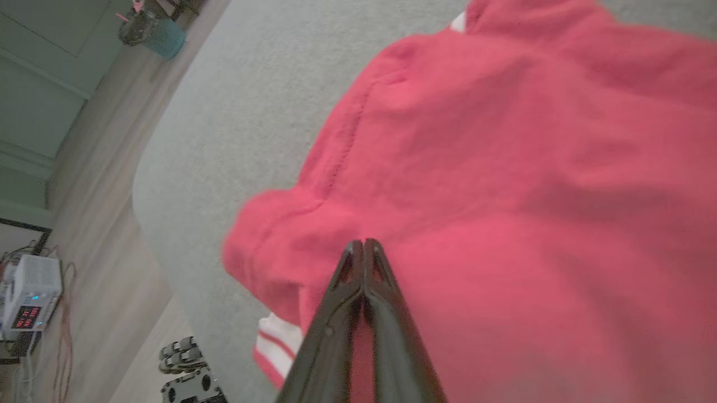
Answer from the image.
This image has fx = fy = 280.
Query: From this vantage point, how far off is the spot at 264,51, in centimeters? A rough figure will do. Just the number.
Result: 28
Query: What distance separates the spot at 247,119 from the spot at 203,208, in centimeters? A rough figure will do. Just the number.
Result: 9
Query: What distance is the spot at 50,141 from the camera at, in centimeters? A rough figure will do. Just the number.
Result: 243
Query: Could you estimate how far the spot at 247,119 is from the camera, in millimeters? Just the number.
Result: 251
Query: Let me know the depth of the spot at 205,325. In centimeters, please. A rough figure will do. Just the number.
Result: 22
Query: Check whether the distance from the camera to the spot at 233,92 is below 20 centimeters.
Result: No
